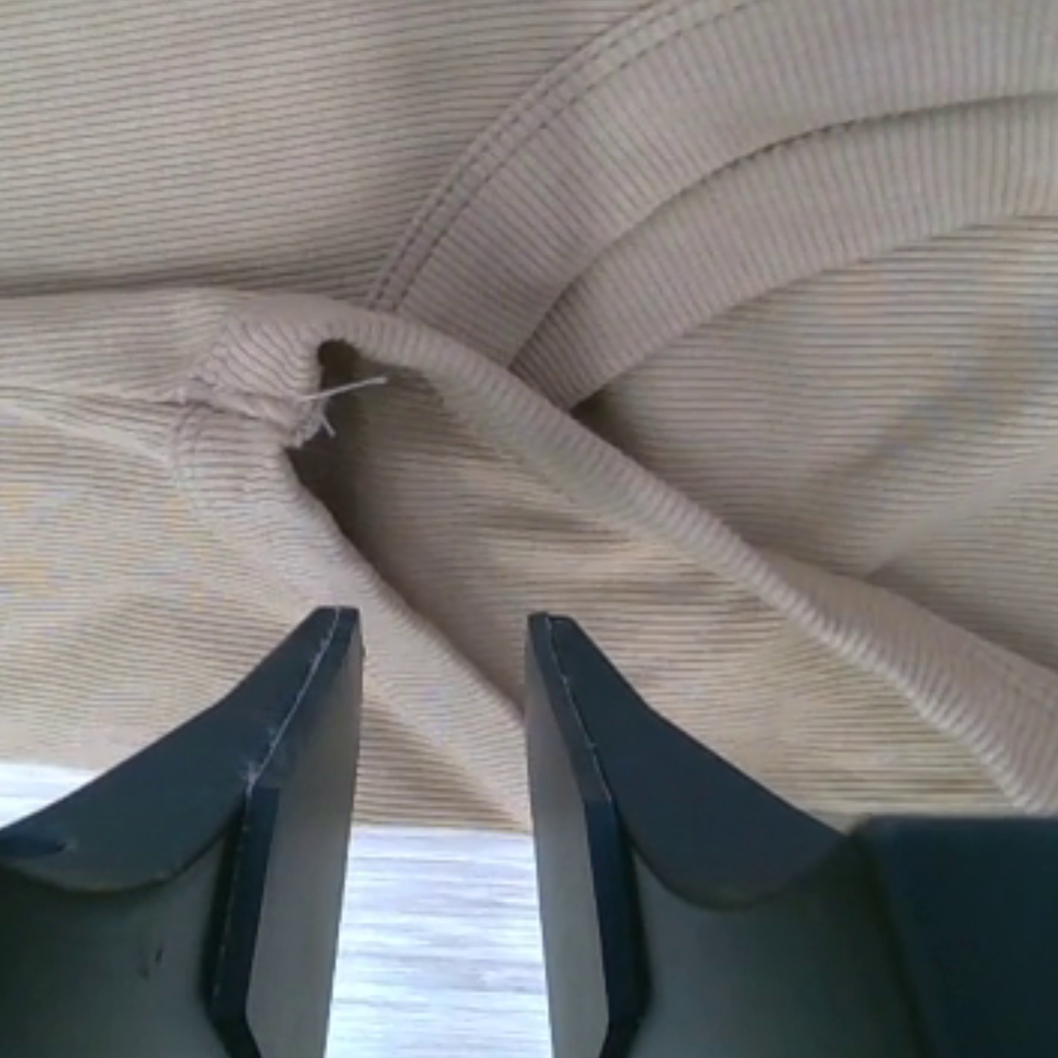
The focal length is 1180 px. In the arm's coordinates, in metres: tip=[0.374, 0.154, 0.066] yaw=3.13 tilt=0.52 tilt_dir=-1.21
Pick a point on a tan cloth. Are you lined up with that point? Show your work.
Tan cloth: pixel (834, 208)
Where the gripper would land: (501, 485)
Gap right in the image: about 0.047 m
Gap up in the image: about 0.048 m
Image right, in the arm's axes = (cos(yaw), sin(yaw)) = (cos(3.13), sin(3.13)) = (-1.000, 0.012)
Image up, in the arm's axes = (-sin(yaw), cos(yaw)) = (-0.012, -1.000)
Move = gap right * image right + gap up * image up = 0.047 * (-1.000, 0.012) + 0.048 * (-0.012, -1.000) = (-0.048, -0.047) m
New position = tip + move = (0.374, 0.154) + (-0.048, -0.047) = (0.326, 0.107) m
Length of the move = sqrt((-0.048)^2 + (-0.047)^2) = 0.067 m
Lined up (within 0.02 m)? 0.067 >= 0.02, so no
